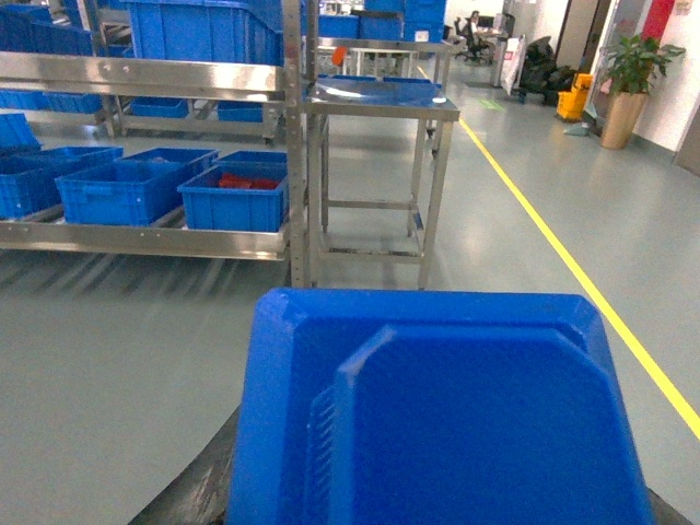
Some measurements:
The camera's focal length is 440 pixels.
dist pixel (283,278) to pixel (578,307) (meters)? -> 2.004 m
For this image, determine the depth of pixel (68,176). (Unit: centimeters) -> 158.9 cm
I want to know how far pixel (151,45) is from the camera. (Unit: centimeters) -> 127.0 cm
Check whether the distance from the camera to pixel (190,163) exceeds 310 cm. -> nope
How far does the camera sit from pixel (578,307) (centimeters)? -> 7.3 cm
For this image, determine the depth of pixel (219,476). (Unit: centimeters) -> 7.0 cm
